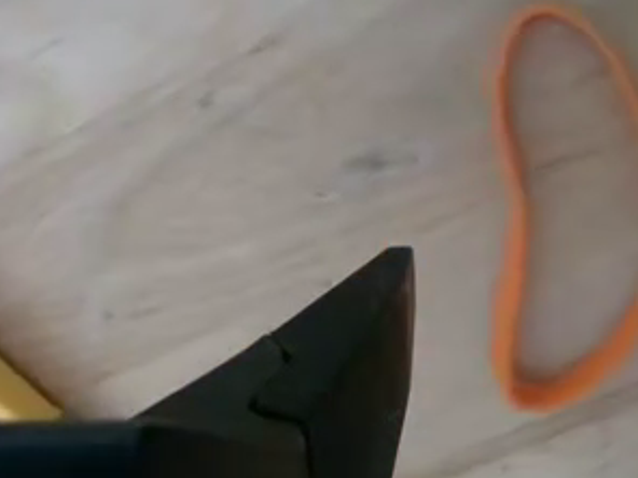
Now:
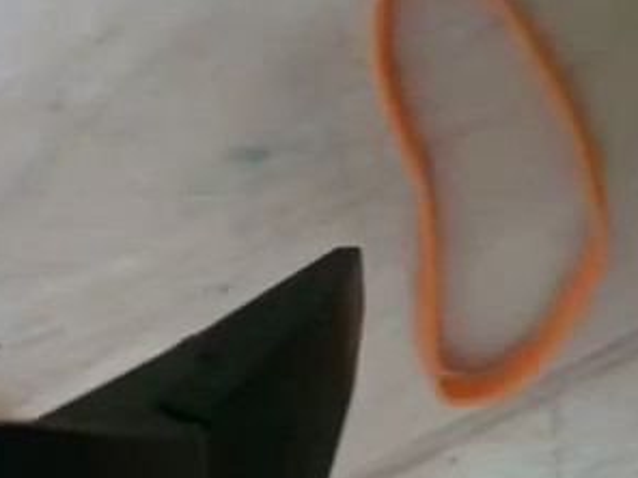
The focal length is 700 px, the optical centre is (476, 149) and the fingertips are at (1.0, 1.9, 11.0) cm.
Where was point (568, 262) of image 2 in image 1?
[636, 287]
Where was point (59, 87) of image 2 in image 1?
[211, 86]
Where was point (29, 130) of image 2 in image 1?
[177, 121]
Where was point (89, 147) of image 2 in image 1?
[228, 142]
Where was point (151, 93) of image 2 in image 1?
[291, 101]
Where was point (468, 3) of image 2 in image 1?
[581, 50]
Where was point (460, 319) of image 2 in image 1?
[534, 332]
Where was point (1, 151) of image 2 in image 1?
[149, 138]
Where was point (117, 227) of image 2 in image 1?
[238, 216]
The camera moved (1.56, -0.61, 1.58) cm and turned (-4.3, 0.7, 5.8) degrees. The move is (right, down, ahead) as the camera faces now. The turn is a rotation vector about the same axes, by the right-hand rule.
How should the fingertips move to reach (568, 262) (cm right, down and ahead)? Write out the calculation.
Same point in image 1: (636, 287)
Lens distortion: small
With the camera's turn undone = (636, 287) rotated by (4.3, -0.7, -5.8) degrees = (636, 217)
Parallax in x = 636 - 568 = 68 px
Pixels from centre = 636 - 476 = 160 px
Depth = (focal length * move right - pixels from centre * move ahead) / parallax = (700 * 1.56 - 160 * 1.58) / 68 = (1092 - 252.8) / 68 = 839.2 / 68 = 12.3 cm
Right of the camera = (x - centre x) * depth / focal length = (568 - 476) * 12.3 / 700 = 1.6 cm
Down from the camera = (y - centre y) * depth / focal length = (262 - 149) * 12.3 / 700 = 2.0 cm
From the fingertips = (right, down, depth) - fingertips = (1.6, 2.0, 12.3) - (1.0, 1.9, 11.0) = (0.6, 0.1, 1.3) cm
Between the fingers? maybe
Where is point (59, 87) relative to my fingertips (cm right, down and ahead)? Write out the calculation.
Same point in image 1: (211, 86)
Lens distortion: small
With the camera's turn undone = (211, 86) rotated by (4.3, -0.7, -5.8) degrees = (191, 60)
Parallax in x = 191 - 59 = 132 px
Pixels from centre = 191 - 476 = -285 px
Depth = (focal length * move right - pixels from centre * move ahead) / parallax = (700 * 1.56 - (-285) * 1.58) / 132 = (1092 - (-450.3)) / 132 = 1542.3 / 132 = 11.7 cm
Right of the camera = (x - centre x) * depth / focal length = (59 - 476) * 11.7 / 700 = -7.0 cm
Down from the camera = (y - centre y) * depth / focal length = (87 - 149) * 11.7 / 700 = -1.0 cm
From the fingertips = (right, down, depth) - fingertips = (-7.0, -1.0, 11.7) - (1.0, 1.9, 11.0) = (-8.0, -2.9, 0.7) cm
Between the fingers? no
